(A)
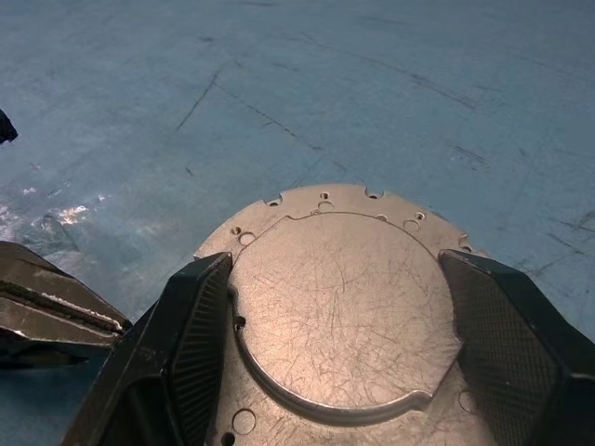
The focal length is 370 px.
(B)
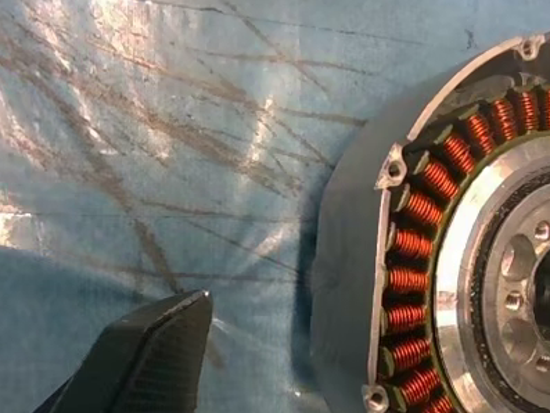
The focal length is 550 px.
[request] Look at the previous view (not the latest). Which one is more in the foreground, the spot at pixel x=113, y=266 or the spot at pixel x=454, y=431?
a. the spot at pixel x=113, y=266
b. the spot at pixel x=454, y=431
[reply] b
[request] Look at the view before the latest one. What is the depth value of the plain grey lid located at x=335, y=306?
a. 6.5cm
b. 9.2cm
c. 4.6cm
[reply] b
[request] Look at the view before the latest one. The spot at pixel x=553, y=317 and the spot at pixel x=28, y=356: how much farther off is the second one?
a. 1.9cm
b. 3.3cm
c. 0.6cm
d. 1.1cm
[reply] b
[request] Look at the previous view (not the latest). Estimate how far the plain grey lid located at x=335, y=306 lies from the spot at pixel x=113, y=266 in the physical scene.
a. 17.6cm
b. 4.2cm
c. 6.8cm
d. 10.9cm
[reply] d
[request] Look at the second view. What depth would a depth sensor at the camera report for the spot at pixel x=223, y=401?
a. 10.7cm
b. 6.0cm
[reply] a
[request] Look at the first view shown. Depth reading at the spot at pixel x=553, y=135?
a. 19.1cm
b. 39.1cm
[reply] a
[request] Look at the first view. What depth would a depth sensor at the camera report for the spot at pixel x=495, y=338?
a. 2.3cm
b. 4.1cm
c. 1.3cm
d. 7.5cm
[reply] d
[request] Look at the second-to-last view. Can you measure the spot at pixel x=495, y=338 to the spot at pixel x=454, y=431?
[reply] 2.2cm.
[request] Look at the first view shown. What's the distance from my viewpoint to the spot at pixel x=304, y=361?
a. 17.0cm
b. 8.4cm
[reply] b
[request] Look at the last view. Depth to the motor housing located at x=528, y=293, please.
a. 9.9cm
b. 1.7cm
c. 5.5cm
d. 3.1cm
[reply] a
